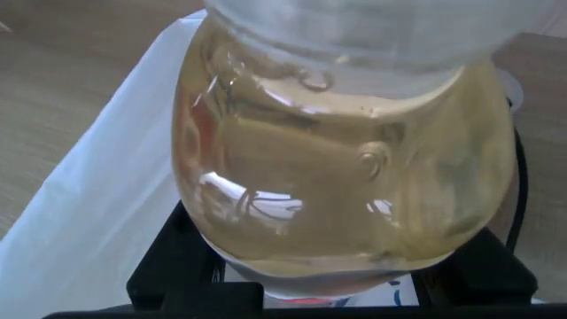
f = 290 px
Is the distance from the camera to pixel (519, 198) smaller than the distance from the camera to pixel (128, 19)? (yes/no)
Yes.

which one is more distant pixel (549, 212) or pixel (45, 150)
pixel (45, 150)

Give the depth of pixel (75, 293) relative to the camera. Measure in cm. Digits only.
23.8

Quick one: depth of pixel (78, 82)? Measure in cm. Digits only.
37.0

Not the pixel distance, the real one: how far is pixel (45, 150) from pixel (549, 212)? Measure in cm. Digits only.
48.4

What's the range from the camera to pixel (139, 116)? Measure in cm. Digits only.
32.6

